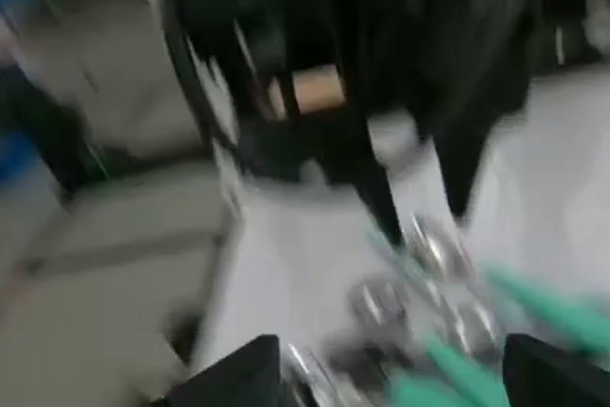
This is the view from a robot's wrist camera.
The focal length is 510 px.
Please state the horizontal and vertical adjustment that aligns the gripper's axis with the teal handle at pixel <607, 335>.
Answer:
right by 13.7 centimeters / down by 7.8 centimeters
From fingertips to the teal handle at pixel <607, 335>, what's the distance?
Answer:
22.0 centimeters
